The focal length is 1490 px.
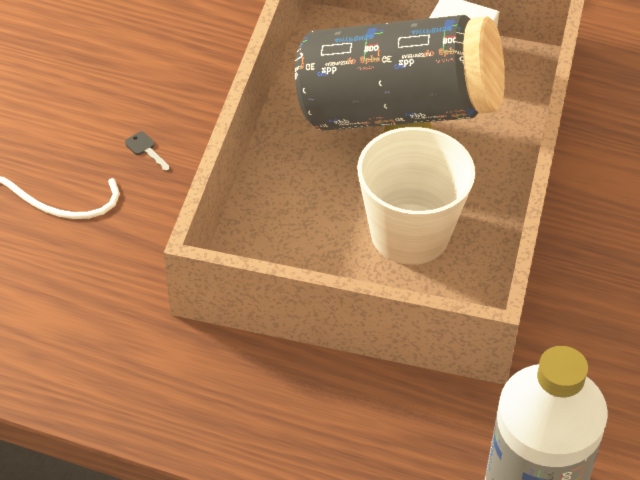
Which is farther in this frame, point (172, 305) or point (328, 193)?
point (328, 193)

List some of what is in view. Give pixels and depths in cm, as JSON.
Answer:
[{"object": "jar", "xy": [400, 72], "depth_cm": 114.9}, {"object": "cup", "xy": [414, 184], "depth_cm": 119.3}]

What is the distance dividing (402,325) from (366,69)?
8.30 inches

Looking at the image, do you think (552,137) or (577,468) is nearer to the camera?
(577,468)

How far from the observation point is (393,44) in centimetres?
115.5

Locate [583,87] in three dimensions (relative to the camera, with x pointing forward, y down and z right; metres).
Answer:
(1.304, -0.133, 0.230)

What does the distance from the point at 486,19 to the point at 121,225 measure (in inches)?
13.04

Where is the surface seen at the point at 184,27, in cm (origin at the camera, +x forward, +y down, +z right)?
(134.6, -19.1, -12.2)

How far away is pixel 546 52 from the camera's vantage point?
132.7 centimetres

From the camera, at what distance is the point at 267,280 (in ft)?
3.535

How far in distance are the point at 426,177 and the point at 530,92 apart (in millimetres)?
166

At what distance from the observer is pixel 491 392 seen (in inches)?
43.28

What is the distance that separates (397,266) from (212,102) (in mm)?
237

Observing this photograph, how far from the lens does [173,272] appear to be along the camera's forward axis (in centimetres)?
109.8

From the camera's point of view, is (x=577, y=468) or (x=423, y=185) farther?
(x=423, y=185)

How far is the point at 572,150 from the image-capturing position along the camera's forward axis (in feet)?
4.119

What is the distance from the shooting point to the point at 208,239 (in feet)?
3.839

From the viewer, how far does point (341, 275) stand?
116.3cm
